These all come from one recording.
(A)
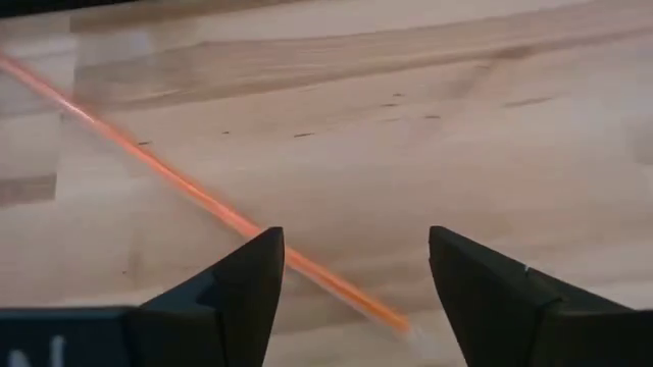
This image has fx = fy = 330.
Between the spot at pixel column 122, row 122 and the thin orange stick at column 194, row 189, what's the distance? ~0.052 m
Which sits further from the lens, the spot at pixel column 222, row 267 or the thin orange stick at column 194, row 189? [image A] The thin orange stick at column 194, row 189
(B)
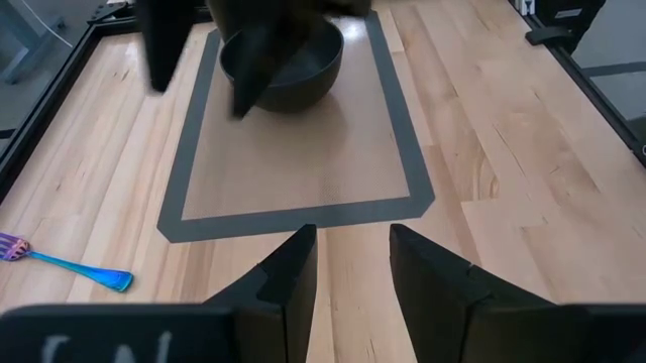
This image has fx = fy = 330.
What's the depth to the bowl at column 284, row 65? ~0.207 m
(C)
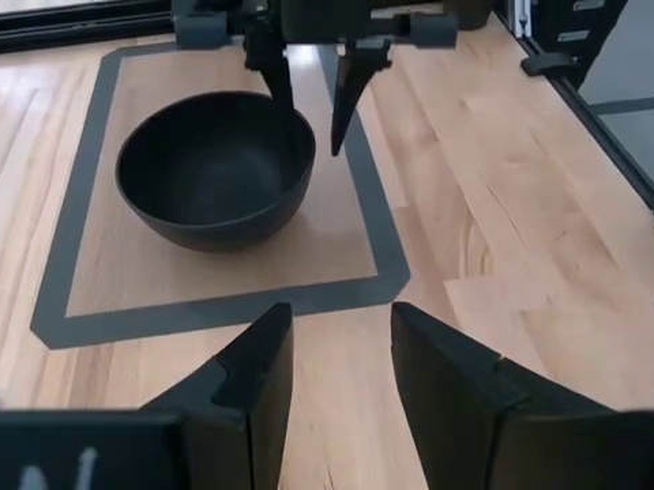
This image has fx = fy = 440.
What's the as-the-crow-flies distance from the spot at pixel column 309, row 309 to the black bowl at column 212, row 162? ~0.153 m
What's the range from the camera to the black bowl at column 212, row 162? ~0.375 m
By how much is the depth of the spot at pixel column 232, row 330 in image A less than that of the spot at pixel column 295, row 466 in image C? 0.204 m
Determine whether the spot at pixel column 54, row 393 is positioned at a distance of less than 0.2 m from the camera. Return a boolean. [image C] False
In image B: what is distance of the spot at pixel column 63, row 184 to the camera ~0.398 m
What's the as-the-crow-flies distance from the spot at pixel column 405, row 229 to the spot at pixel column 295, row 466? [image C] ~0.204 m
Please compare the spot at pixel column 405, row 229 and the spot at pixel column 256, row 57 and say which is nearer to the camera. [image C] The spot at pixel column 256, row 57
